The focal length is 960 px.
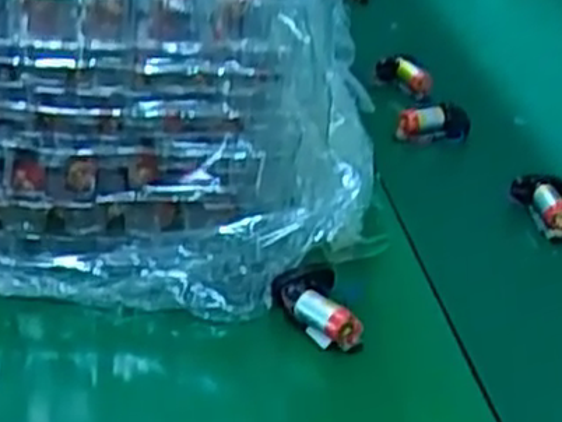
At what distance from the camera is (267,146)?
0.46m

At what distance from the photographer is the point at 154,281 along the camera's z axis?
461mm

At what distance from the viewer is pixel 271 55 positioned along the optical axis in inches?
16.32

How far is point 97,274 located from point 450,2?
98.1cm

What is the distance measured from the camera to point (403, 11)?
1303mm

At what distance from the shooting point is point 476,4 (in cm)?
130.3

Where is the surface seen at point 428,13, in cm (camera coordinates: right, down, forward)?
(20.2, -27.0, 132.3)

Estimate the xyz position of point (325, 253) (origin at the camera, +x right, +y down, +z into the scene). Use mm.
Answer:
(23, 22, 502)

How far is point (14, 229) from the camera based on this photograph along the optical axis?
46.2 centimetres

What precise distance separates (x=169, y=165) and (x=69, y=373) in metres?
0.12

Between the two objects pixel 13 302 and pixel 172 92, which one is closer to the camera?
pixel 172 92

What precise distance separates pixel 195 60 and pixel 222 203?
77 millimetres

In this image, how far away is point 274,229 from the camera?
452 mm

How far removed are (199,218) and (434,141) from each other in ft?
0.90

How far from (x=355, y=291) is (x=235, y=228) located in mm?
110

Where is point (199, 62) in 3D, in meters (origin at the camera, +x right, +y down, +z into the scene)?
(-0.034, -0.062, 0.403)

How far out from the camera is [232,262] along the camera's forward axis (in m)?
0.46

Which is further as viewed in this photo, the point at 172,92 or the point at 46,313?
the point at 46,313

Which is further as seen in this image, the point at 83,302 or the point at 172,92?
the point at 83,302

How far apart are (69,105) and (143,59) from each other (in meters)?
0.04

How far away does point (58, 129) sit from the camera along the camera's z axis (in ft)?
1.42
